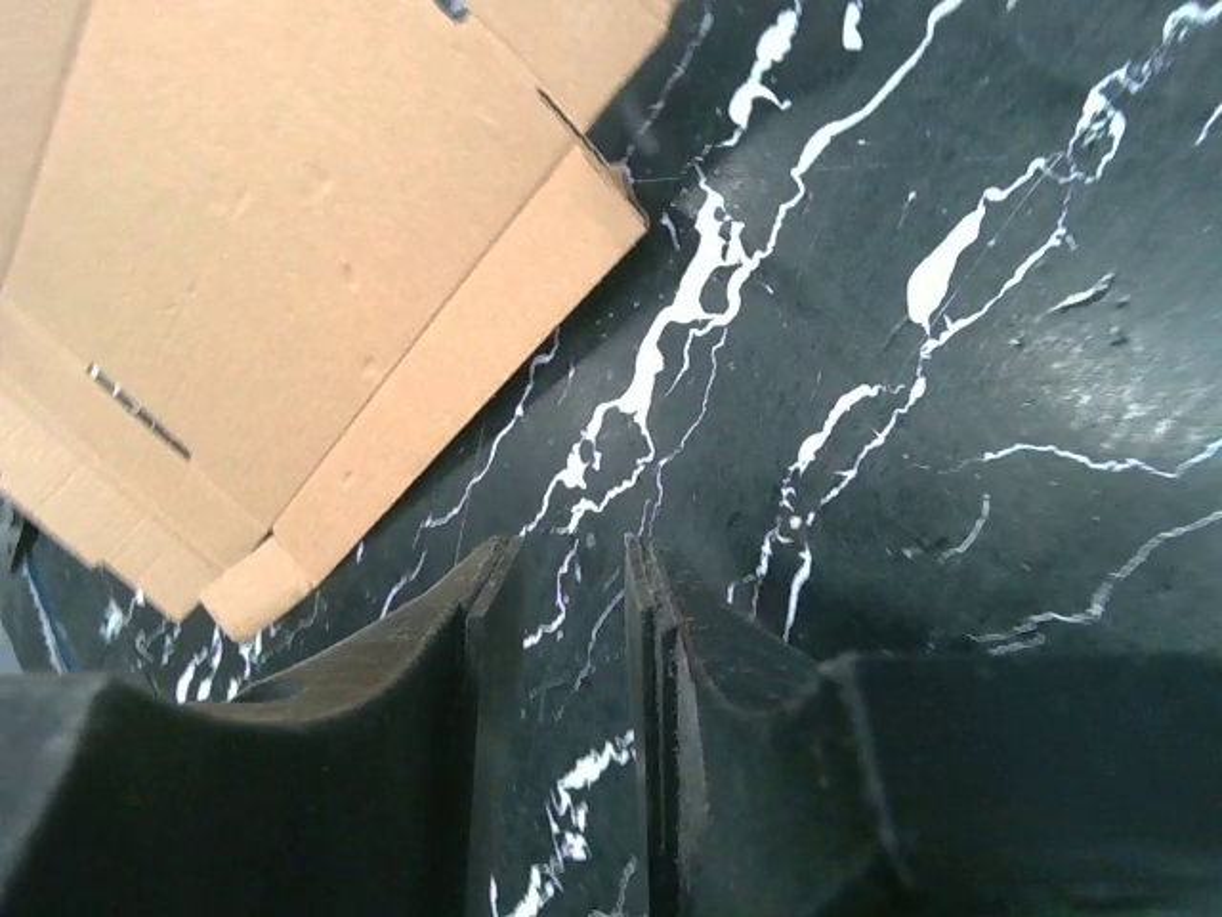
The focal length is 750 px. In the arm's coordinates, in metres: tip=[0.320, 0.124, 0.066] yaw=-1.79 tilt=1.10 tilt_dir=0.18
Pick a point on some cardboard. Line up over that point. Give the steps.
Cardboard: at (298, 224)
Going straight down, the gripper lands at: (704, 546)
Gap right in the image ≈ -0.110 m
Gap up in the image ≈ 0.095 m
Image right, in the arm's axes = (cos(yaw), sin(yaw)) = (cos(-1.79), sin(-1.79)) = (-0.217, -0.976)
Image up, in the arm's axes = (-sin(yaw), cos(yaw)) = (0.976, -0.217)
Move = gap right × image right + gap up × image up = -0.110 × (-0.217, -0.976) + 0.095 × (0.976, -0.217) = (0.117, 0.087) m
Target = tip + move = (0.320, 0.124) + (0.117, 0.087) = (0.437, 0.211) m
Distance to move = √(0.117² + 0.087²) = 0.146 m
Lined up before moving (within 0.02 m)? 0.146 ≥ 0.02, so no
